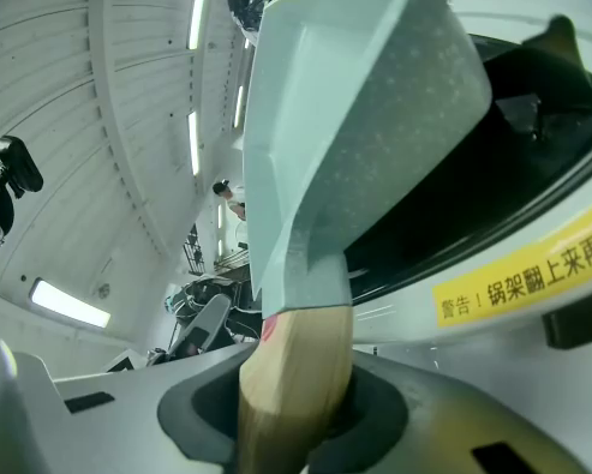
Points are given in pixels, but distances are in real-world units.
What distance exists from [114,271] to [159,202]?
150.3cm

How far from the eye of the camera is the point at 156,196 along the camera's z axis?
9.110 feet

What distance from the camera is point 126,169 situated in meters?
1.738

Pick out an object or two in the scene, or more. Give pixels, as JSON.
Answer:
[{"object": "handle", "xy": [287, 399]}, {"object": "pan", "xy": [366, 100]}]

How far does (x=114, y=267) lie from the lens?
1992 millimetres

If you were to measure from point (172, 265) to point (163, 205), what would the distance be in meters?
1.335

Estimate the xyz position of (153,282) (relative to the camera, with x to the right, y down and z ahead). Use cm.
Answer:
(-303.4, 93.5, 316.1)

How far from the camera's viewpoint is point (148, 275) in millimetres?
3028

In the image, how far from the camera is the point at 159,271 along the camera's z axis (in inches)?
130.54

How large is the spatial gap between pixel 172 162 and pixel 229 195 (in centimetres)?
174.0

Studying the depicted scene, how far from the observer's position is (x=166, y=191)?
305.1 cm

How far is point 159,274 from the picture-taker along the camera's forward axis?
10.800 ft

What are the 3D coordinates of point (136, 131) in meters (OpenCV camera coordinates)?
(-2.132, -1.492, 1.794)

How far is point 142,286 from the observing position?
2.828 meters

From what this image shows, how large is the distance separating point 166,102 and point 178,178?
1.579 m
